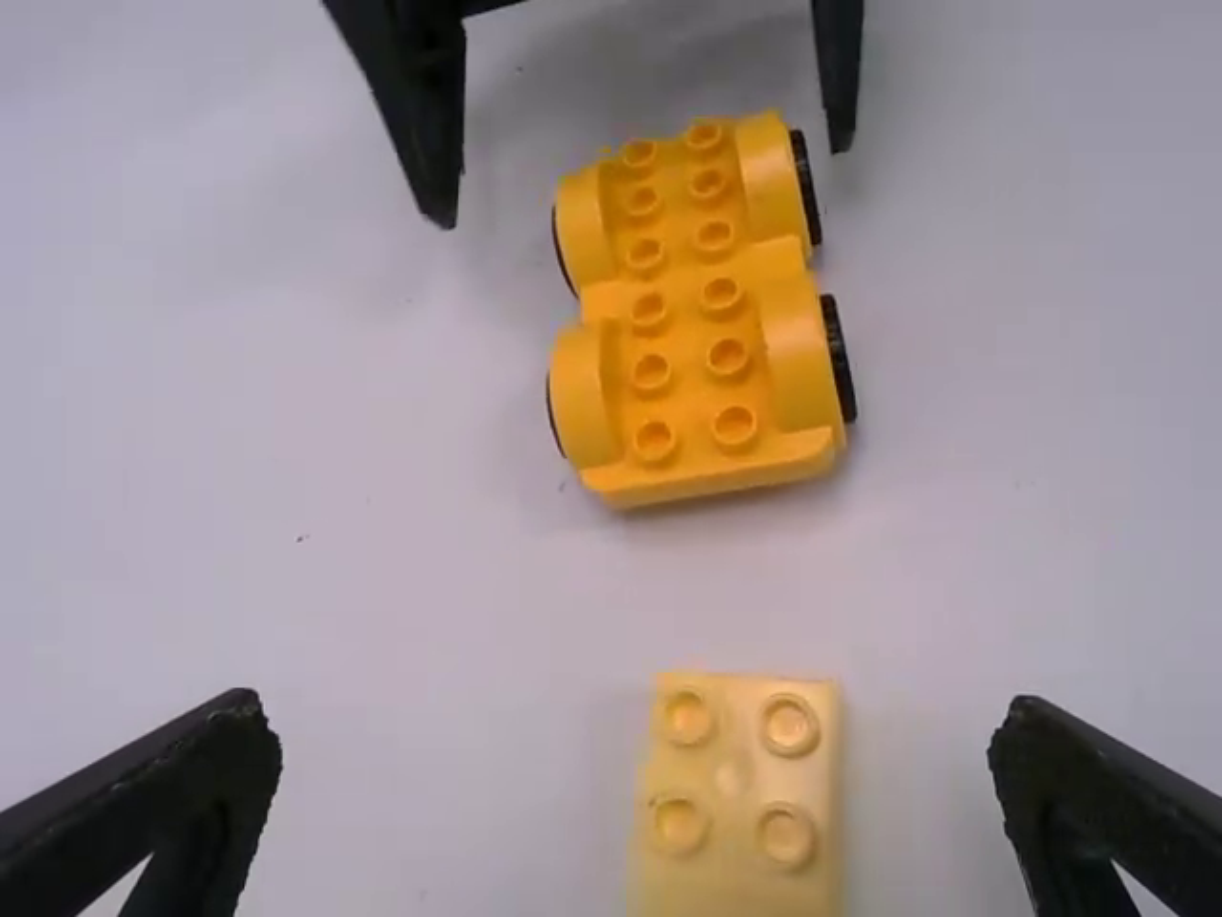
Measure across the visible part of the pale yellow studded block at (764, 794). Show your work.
True size ≈ 3.2 cm
Edge pixels: (636, 794), (839, 794)
Size in the image = 839 − 636 = 203 px
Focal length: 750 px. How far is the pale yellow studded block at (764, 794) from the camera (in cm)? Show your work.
Depth = focal length × true size / size in the image = 750 × 3.2 / 203 = 11.8 cm
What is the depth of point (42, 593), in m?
0.222
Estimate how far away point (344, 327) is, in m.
0.227
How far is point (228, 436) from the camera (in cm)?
22.4
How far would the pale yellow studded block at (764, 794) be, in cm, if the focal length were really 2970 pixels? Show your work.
Depth = focal length × true size / size in the image = 2970 × 3.2 / 203 = 46.8 cm
